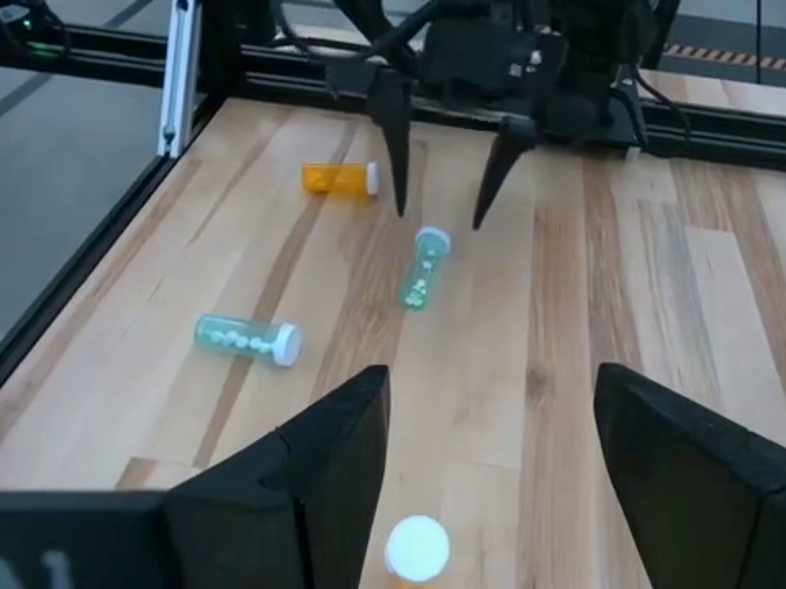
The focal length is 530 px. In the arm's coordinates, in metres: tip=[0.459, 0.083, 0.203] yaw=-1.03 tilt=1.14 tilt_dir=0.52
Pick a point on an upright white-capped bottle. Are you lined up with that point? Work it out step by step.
Upright white-capped bottle: pixel (418, 548)
Spot straight below the gripper: below the image
Error right in the image ~ -0.015 m
Error up in the image ~ 0.016 m
Image right, in the arm's axes = (cos(yaw), sin(yaw)) = (cos(-1.03), sin(-1.03)) = (0.515, -0.857)
Image up, in the arm's axes = (-sin(yaw), cos(yaw)) = (0.857, 0.515)
Move = error right * image right + error up * image up = -0.015 * (0.515, -0.857) + 0.016 * (0.857, 0.515) = (0.006, 0.021) m
Target = tip + move = (0.459, 0.083) + (0.006, 0.021) = (0.465, 0.104) m
Distance to move = sqrt(0.006**2 + 0.021**2) = 0.022 m
Lined up (within 0.02 m)? 0.022 >= 0.02, so no
